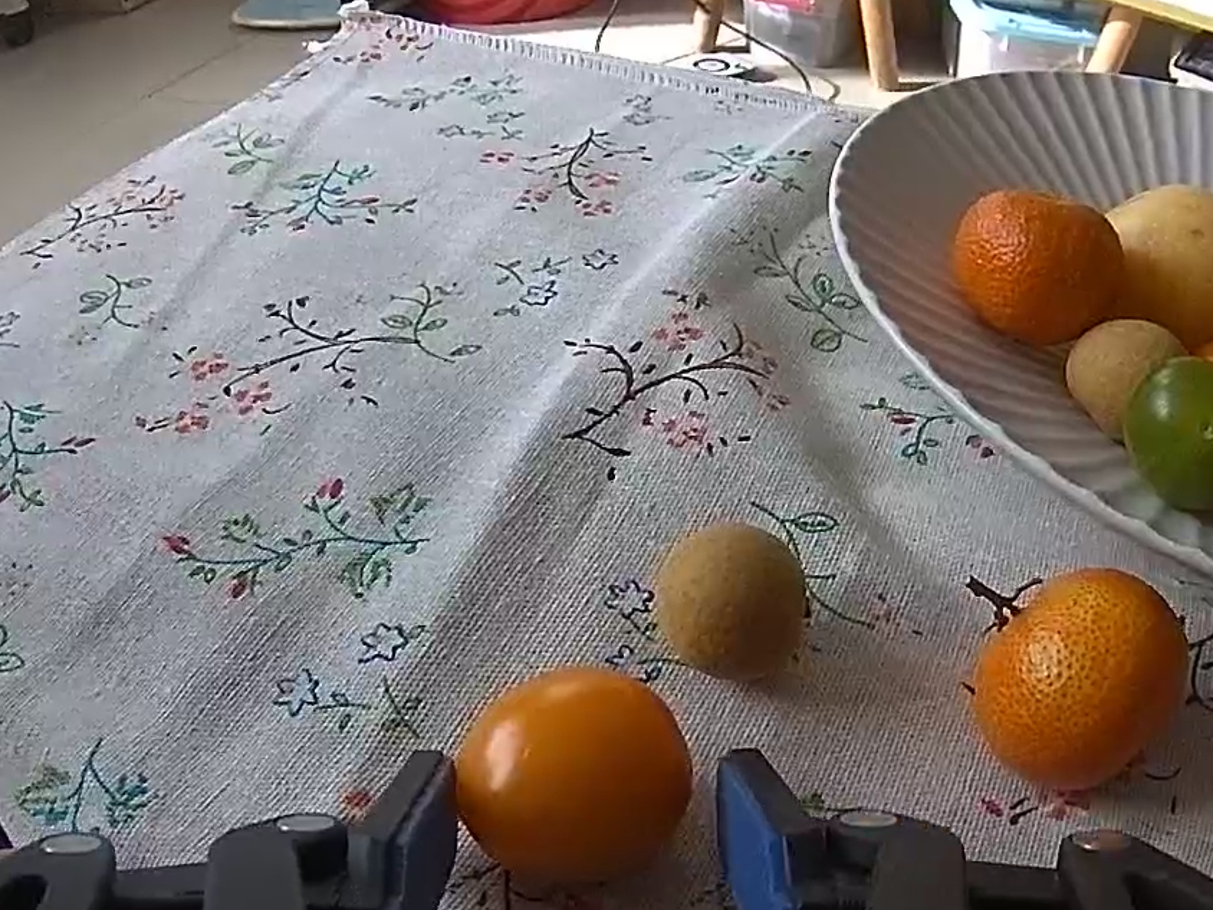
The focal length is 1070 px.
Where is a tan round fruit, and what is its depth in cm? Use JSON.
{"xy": [727, 597], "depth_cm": 17.5}
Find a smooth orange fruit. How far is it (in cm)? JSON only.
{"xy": [574, 774], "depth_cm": 14.7}
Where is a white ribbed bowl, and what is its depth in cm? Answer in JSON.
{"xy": [897, 155], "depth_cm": 24.6}
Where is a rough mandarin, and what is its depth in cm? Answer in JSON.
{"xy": [1080, 676], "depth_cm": 14.8}
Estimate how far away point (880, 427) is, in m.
0.229
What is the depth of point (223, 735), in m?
0.177
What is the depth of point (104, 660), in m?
0.188
